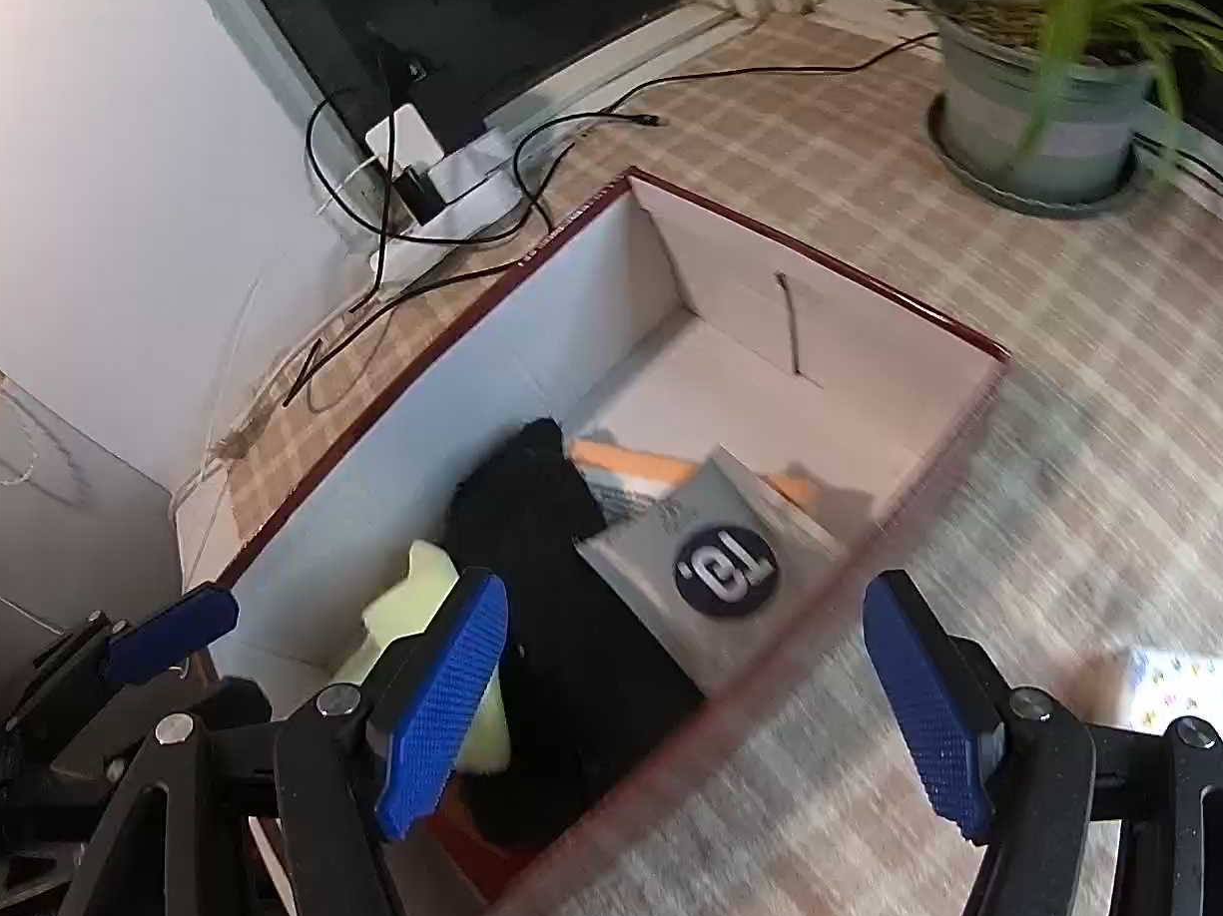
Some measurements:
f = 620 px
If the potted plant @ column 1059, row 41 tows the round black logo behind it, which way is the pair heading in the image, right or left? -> Right
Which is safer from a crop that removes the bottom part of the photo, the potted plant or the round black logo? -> The potted plant
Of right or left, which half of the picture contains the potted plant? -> Right
